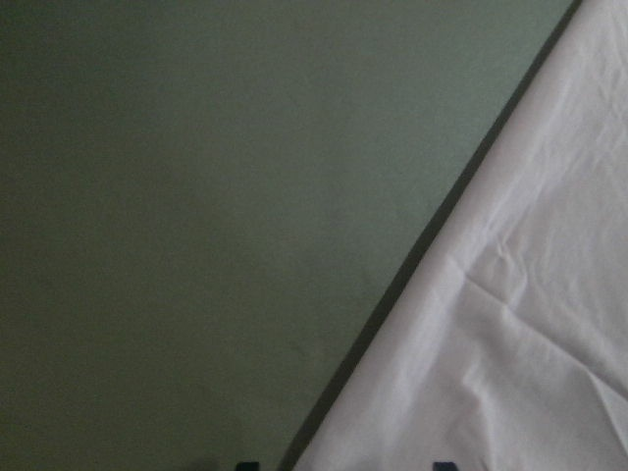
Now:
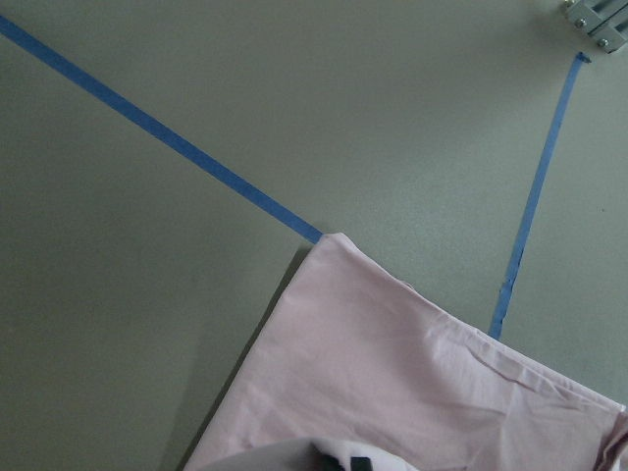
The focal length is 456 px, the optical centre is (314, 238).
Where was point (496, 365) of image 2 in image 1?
out of view
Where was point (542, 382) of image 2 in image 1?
out of view
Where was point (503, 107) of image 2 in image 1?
out of view
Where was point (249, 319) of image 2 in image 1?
out of view
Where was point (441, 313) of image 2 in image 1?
out of view
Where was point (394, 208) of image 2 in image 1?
out of view
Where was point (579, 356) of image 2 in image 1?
out of view
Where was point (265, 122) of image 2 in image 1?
out of view
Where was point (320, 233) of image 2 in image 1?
out of view
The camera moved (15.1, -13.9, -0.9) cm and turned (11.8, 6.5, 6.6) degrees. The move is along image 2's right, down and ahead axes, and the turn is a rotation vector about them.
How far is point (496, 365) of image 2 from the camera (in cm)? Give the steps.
Match in image 1: out of view, so can't triangulate
Depth ≈ 32.3 cm
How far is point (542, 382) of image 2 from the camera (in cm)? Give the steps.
Match in image 1: out of view, so can't triangulate
Depth ≈ 33.3 cm
